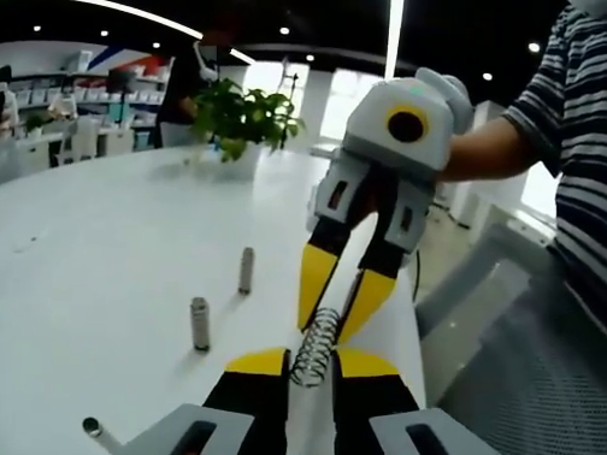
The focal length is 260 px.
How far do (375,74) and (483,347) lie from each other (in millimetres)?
5293

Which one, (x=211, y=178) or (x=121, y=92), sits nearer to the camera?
(x=211, y=178)

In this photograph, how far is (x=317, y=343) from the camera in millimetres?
122

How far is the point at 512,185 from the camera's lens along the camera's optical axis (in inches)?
118.58

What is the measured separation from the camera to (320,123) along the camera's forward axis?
4764mm

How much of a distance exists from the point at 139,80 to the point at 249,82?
2.381 metres

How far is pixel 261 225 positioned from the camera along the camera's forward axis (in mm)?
490

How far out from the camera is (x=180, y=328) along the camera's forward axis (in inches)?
8.51

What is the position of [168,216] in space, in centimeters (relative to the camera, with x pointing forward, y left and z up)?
(44.8, 26.4, 2.3)

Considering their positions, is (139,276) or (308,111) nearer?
(139,276)

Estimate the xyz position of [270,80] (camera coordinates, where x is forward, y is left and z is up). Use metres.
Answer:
(4.693, 0.725, 3.090)

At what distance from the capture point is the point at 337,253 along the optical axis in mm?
152

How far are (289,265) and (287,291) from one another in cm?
6.5

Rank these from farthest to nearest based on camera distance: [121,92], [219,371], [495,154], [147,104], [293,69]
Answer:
1. [293,69]
2. [147,104]
3. [121,92]
4. [495,154]
5. [219,371]

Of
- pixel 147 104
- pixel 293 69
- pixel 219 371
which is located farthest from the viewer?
pixel 293 69

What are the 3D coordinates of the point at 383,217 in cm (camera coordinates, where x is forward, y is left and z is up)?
(17.4, -5.6, 0.7)

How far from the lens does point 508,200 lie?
10.095ft

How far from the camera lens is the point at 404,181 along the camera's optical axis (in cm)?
17.9

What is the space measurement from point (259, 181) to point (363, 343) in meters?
0.680

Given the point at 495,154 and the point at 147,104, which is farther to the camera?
the point at 147,104

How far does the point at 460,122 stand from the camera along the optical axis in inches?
5.68

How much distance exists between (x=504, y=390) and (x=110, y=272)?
17.86 inches

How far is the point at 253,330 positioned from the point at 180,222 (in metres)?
0.286
